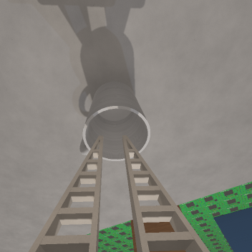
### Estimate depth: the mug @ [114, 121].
about 24.7 cm

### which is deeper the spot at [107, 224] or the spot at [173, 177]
the spot at [107, 224]

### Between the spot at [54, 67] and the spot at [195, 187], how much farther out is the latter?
about 20.3 cm

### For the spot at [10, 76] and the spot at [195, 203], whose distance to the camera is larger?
the spot at [195, 203]

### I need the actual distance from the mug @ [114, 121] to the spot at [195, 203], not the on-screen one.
about 189.9 cm

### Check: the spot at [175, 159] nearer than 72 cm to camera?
yes

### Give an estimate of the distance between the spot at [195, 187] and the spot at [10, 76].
about 50.3 cm

